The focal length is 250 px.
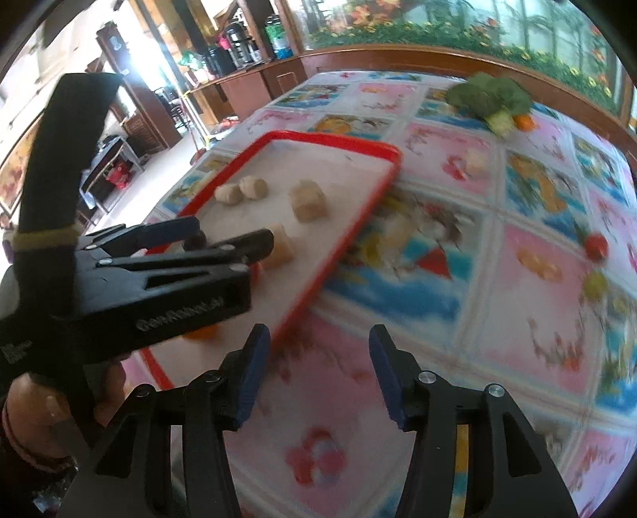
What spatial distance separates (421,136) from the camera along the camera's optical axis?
26.3 centimetres

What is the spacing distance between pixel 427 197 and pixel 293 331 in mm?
169

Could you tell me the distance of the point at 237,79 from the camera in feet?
3.73

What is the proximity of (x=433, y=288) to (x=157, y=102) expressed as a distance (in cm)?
399.1

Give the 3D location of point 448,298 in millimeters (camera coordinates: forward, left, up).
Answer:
(157, -95, -24)

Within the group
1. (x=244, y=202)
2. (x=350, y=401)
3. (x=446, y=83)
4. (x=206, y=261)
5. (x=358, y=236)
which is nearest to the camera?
(x=206, y=261)

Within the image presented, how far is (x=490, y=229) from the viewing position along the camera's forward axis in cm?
17.3

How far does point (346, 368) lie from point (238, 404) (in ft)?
0.33

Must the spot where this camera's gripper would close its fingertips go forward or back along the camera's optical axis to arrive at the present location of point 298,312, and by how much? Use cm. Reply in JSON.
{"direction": "forward", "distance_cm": 3.2}

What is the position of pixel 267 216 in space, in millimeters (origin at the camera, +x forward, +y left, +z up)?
(245, 51, 51)

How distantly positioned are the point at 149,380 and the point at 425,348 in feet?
0.81

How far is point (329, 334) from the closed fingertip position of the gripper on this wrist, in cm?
4.1

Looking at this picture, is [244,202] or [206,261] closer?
[206,261]

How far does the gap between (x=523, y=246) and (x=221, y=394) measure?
23.5 cm

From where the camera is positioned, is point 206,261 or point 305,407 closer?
point 206,261

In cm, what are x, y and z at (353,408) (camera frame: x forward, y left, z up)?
(13.7, -2.4, -9.1)

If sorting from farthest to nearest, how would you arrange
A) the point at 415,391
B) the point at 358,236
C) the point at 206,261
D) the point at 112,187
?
the point at 112,187, the point at 358,236, the point at 206,261, the point at 415,391

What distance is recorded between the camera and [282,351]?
0.558ft

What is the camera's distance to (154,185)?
2306 millimetres

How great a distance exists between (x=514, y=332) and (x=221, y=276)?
7.31 inches

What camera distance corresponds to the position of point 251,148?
0.970 ft

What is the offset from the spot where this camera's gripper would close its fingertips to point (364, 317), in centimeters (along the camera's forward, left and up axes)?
(3.9, -3.3, 0.0)

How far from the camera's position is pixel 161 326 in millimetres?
64

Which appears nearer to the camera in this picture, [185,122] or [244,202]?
[244,202]

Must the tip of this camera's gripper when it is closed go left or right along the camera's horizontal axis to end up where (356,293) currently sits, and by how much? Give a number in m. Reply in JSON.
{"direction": "right", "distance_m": 0.029}

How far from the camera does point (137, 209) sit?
2.13 meters

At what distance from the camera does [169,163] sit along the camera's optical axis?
2.51 metres
